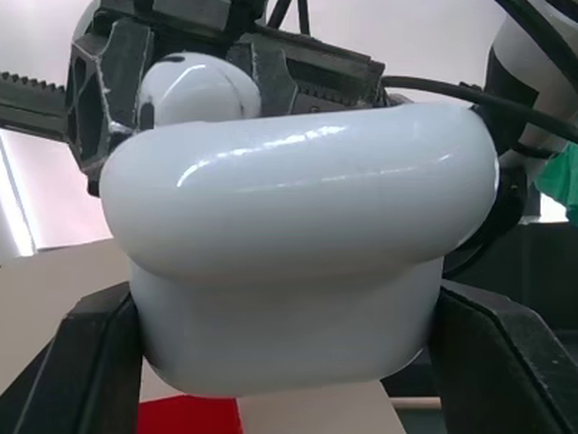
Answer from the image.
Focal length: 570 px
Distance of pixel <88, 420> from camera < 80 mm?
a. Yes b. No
a.
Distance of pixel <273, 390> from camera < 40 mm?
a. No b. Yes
a.
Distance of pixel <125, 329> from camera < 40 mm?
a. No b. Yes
a.
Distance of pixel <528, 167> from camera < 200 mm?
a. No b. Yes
a.
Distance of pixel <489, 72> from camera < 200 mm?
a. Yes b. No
b.
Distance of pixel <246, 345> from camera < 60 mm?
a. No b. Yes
a.
